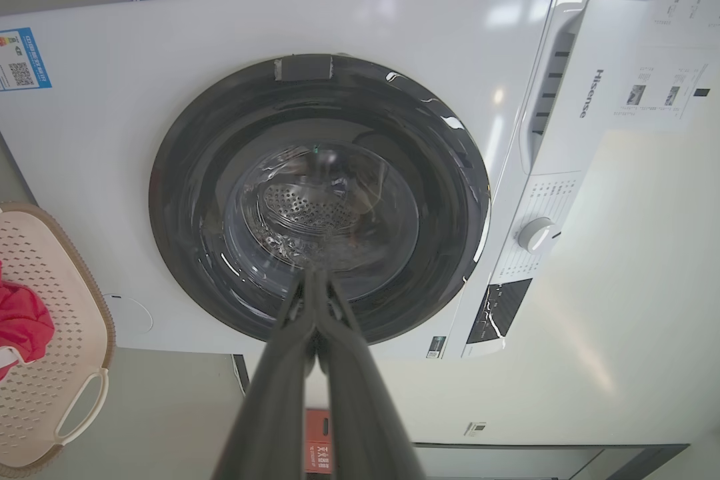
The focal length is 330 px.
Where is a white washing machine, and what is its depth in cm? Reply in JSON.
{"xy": [256, 139], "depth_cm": 45.3}
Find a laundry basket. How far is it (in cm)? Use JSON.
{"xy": [13, 442], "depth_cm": 41.2}
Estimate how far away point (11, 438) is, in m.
0.415
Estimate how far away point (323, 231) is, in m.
0.590
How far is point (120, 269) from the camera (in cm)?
59.5
